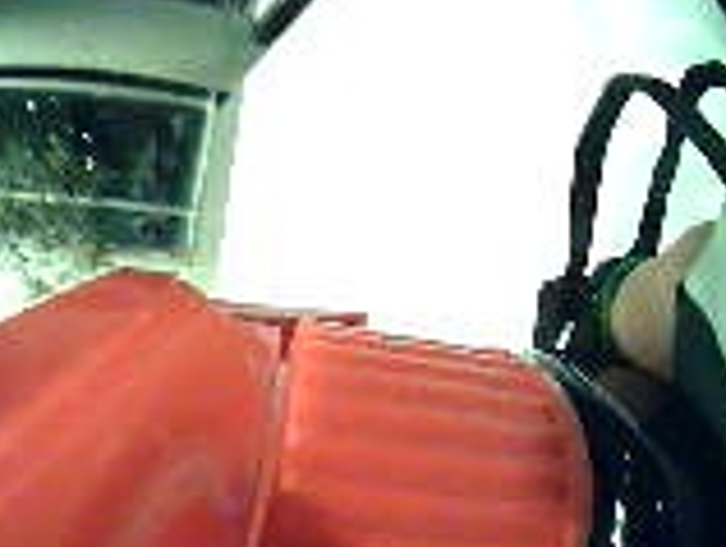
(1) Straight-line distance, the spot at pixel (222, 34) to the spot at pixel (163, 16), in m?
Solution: Around 0.41 metres, point to point.
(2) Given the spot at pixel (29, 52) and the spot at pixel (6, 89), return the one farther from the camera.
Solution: I think the spot at pixel (6, 89).
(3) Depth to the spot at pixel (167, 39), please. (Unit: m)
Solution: 1.85 metres or so.
